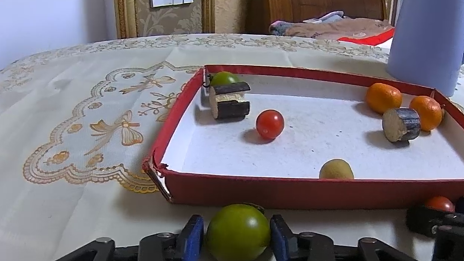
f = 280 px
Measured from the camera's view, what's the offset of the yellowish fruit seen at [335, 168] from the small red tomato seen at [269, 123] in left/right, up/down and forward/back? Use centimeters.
3.9 to the right / 3.7 down / 6.0 back

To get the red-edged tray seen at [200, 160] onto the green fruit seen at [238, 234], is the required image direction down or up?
down

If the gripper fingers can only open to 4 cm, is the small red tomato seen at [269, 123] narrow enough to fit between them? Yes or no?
yes

